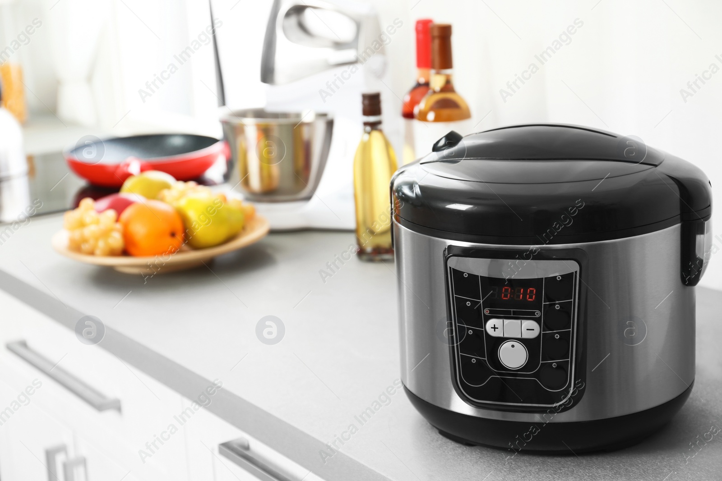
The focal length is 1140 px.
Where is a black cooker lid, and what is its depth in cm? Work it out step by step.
Position in the image: (547, 187)
Opposite edges: (391, 187), (710, 187)
Apparent size = 710 - 391 = 319 px
Physical size: about 29.1 cm
Depth = focal length * physical size / apparent size = 1140 * 29.1 / 319 = 104.0 cm
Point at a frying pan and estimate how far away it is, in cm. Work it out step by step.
Position in the image: (144, 156)
Opposite edges: (67, 161), (227, 151)
Apparent size = sqrt((227 - 67)^2 + (161 - 151)^2) = 160 px
Physical size: about 27.8 cm
Depth = focal length * physical size / apparent size = 1140 * 27.8 / 160 = 198.1 cm
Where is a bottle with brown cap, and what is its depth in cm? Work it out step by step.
Position in the image: (372, 185)
Opposite edges: (372, 93), (374, 259)
Apparent size = sqrt((374 - 372)^2 + (259 - 93)^2) = 166 px
Physical size: about 22.4 cm
Depth = focal length * physical size / apparent size = 1140 * 22.4 / 166 = 153.8 cm
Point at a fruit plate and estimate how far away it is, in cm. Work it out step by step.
Position in the image: (166, 260)
Opposite edges: (57, 252), (263, 236)
Apparent size = sqrt((263 - 57)^2 + (252 - 236)^2) = 207 px
Physical size: about 27.8 cm
Depth = focal length * physical size / apparent size = 1140 * 27.8 / 207 = 153.1 cm
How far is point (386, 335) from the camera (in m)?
1.324
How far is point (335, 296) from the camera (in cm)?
144.1
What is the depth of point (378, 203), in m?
1.546
